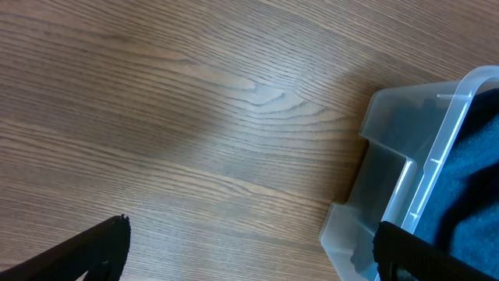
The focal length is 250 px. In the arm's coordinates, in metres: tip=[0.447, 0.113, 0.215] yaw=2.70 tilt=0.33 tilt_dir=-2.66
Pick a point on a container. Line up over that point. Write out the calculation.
Container: at (391, 165)
Where the gripper would land: (214, 133)
Gap right in the picture ≈ 0.197 m
Gap up in the picture ≈ -0.030 m
Picture right, in the arm's axes = (cos(yaw), sin(yaw)) = (cos(2.70), sin(2.70)) = (-0.904, 0.427)
Picture up, in the arm's axes = (-sin(yaw), cos(yaw)) = (-0.427, -0.904)
Move = gap right × picture right + gap up × picture up = 0.197 × (-0.904, 0.427) + (-0.030) × (-0.427, -0.904) = (-0.165, 0.111) m
Goal = tip + move = (0.447, 0.113) + (-0.165, 0.111) = (0.282, 0.224) m
Distance to move = √((-0.165)² + 0.111²) = 0.199 m
Lined up to begin with (within 0.02 m)? 0.199 ≥ 0.02, so no
